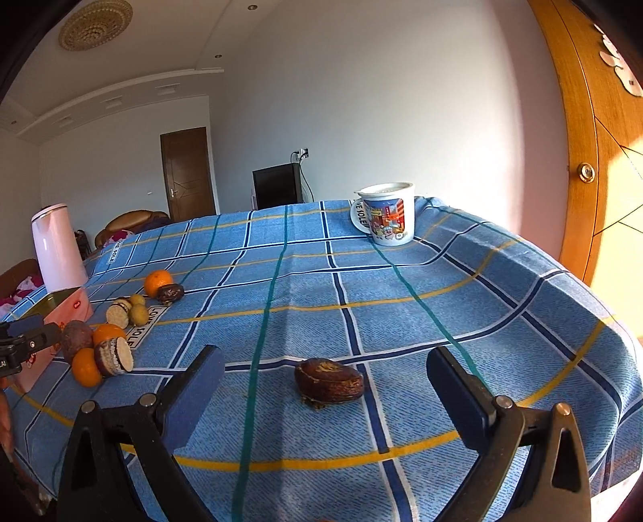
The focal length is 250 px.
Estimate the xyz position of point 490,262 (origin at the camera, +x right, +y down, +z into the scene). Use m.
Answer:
(0.184, -0.015, 0.229)

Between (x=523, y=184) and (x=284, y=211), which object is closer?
(x=284, y=211)

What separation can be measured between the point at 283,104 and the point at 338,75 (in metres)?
0.710

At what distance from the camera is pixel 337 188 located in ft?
5.107

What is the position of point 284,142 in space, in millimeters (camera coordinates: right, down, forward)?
(-344, -1149, 1879)

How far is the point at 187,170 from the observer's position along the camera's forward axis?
3.629m

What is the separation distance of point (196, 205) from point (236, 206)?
1.205m

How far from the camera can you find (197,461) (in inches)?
3.75

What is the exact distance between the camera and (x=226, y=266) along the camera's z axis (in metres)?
0.377

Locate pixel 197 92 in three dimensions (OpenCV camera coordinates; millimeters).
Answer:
(-2223, -3224, 2973)

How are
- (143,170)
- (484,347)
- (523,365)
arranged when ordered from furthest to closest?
(143,170) → (484,347) → (523,365)

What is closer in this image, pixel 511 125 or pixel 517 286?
pixel 517 286

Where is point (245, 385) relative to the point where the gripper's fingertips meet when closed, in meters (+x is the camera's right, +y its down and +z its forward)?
(-0.055, 0.037, 0.022)

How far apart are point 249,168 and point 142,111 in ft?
9.050

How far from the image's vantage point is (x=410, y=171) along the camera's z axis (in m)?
1.099

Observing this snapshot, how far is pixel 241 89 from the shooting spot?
2201 millimetres

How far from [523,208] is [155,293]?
1.139 meters

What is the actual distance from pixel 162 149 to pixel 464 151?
175.58 inches

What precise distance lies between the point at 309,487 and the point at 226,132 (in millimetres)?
3871

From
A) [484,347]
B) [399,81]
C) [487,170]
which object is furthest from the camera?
[399,81]

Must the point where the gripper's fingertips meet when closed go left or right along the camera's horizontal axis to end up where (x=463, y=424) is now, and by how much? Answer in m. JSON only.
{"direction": "right", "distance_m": 0.048}

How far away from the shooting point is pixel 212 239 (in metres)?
0.467

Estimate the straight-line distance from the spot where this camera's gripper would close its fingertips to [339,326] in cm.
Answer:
8.1

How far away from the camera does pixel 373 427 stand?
0.391 feet

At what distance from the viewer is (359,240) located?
44.1 cm

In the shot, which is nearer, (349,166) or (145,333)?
(145,333)

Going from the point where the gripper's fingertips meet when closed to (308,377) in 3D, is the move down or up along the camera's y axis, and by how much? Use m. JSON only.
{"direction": "down", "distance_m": 0.019}
